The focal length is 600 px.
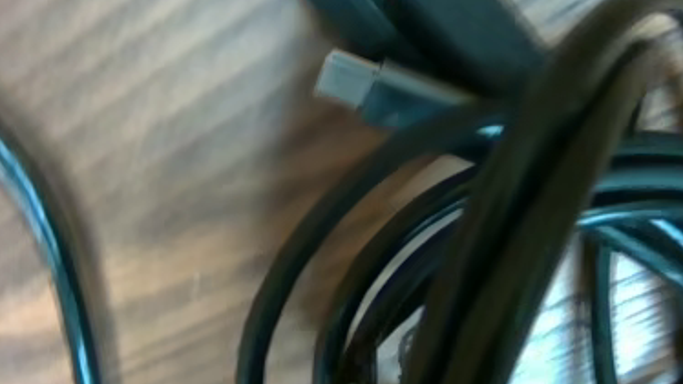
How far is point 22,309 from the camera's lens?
13.0 centimetres

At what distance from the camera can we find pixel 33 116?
0.387 feet

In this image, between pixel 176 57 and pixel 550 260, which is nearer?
pixel 550 260

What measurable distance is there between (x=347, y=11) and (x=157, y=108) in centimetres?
4.1

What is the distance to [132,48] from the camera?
0.367 feet

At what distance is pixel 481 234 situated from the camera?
2.77 inches

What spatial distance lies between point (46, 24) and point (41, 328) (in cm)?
6.2

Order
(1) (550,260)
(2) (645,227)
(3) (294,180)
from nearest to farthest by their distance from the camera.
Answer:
(1) (550,260) < (2) (645,227) < (3) (294,180)

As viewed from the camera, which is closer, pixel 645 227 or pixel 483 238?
pixel 483 238

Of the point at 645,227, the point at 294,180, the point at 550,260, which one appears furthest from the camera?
the point at 294,180

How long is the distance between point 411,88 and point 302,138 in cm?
2.5

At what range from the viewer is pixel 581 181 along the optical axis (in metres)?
0.070

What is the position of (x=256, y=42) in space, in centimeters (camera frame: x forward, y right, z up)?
(10.9, -1.5, 2.7)

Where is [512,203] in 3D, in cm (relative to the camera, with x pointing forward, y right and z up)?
(7.0, 2.1, -0.1)

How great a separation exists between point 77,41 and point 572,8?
9.0 centimetres

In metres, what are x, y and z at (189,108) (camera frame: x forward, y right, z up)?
(0.114, -0.028, 0.016)

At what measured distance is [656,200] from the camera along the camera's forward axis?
9.0cm

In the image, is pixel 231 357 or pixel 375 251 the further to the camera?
pixel 231 357

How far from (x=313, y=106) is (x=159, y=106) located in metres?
0.029

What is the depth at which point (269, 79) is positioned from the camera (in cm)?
11.0

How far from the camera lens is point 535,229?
69 millimetres

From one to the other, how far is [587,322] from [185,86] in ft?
0.295

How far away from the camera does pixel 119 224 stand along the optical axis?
0.122m
